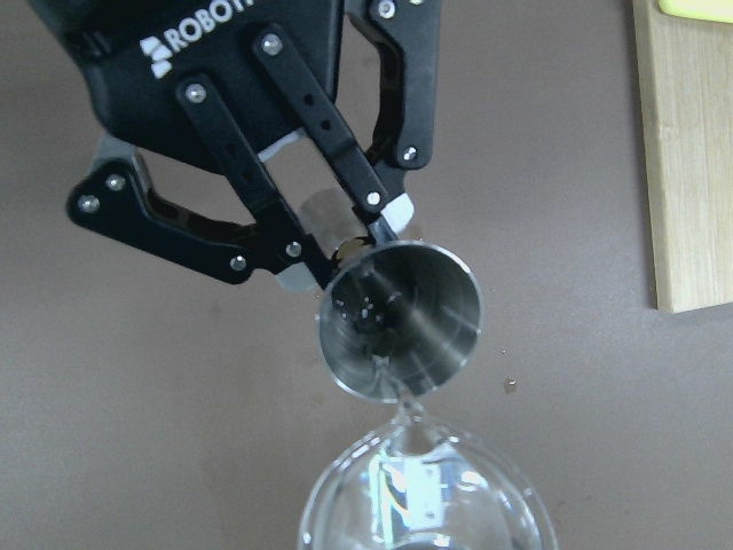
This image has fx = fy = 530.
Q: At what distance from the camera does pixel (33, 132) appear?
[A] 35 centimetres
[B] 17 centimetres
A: A
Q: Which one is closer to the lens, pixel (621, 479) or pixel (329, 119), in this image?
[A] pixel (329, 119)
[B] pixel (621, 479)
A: A
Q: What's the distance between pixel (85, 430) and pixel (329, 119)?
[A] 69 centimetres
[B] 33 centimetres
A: B
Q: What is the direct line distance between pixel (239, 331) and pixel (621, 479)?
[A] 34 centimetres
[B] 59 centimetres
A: A
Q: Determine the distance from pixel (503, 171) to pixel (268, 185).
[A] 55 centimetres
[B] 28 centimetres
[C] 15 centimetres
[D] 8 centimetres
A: B
